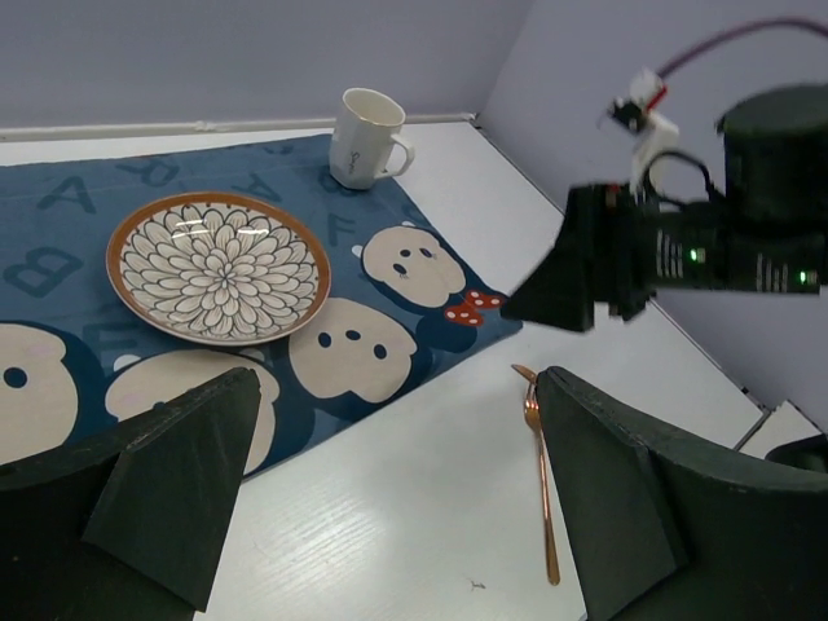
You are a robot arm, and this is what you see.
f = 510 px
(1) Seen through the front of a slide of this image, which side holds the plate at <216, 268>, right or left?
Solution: left
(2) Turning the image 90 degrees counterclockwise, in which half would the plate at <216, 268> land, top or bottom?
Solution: bottom
